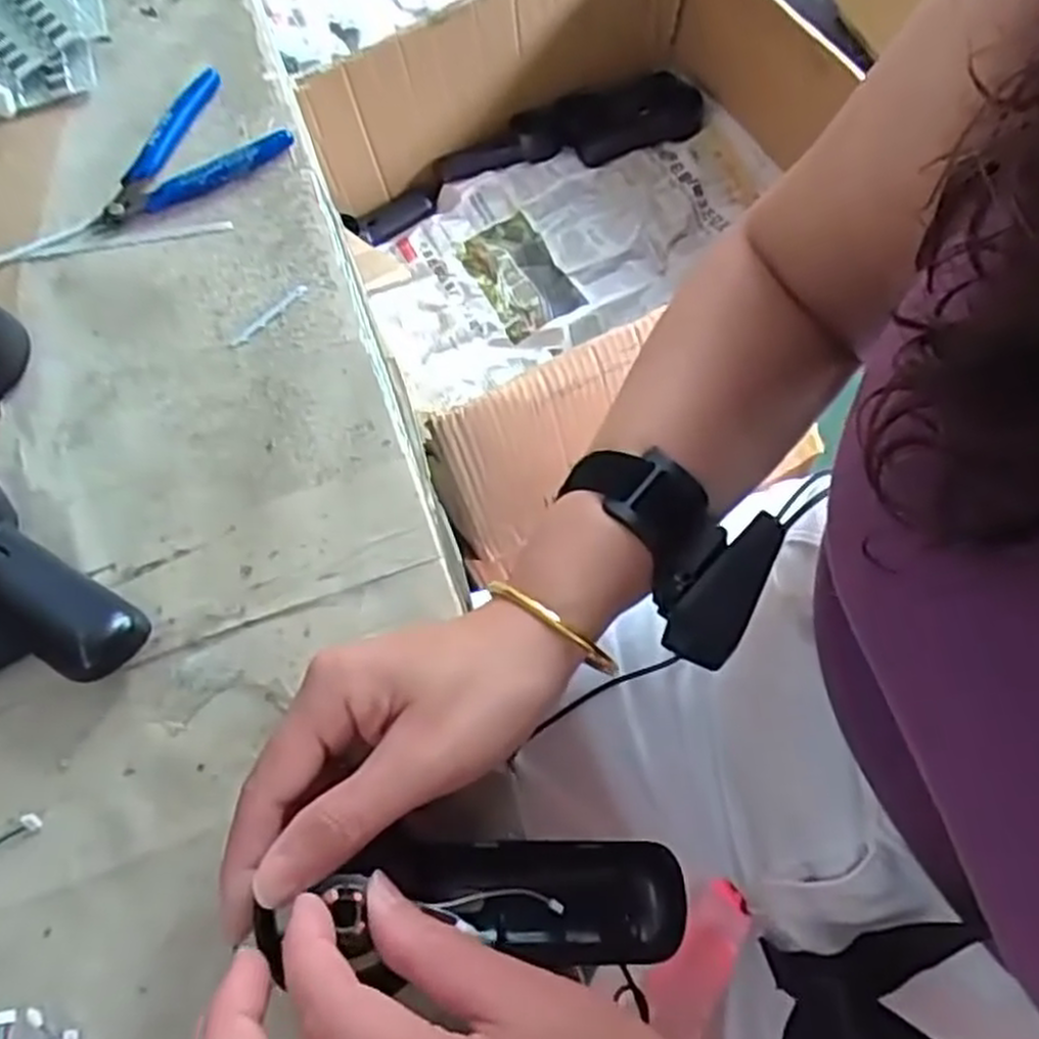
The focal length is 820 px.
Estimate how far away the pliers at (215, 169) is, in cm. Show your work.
Edge pixels: (217, 72), (98, 222)
Real size across the view ≈ 11.2 cm
Size in pixels = √((217 − 98)² + (222 − 72)²) = 191 px
Depth = focal length × real size / size in pixels = 820 × 11.2 / 191 = 48.1 cm
